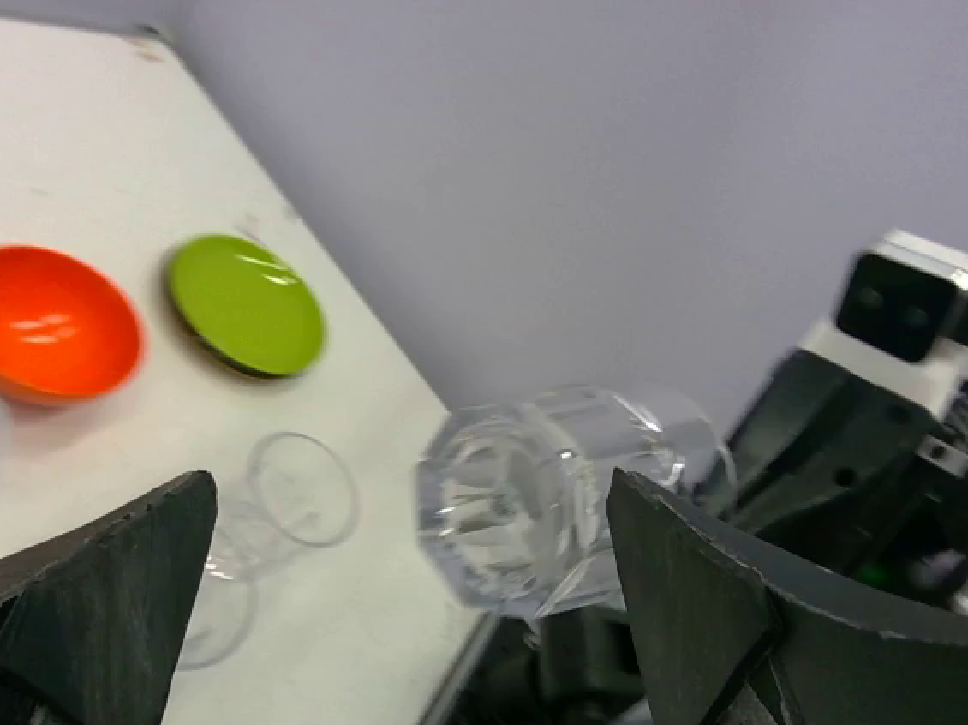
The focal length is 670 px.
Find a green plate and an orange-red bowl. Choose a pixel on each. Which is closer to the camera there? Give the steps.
Green plate: at (247, 305), depth ~ 60.4 cm
Orange-red bowl: at (48, 328), depth ~ 43.7 cm
Compare the depths: 43.7 < 60.4
Closer: orange-red bowl
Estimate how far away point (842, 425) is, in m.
0.25
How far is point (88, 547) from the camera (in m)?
0.10
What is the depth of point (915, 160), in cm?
55.6
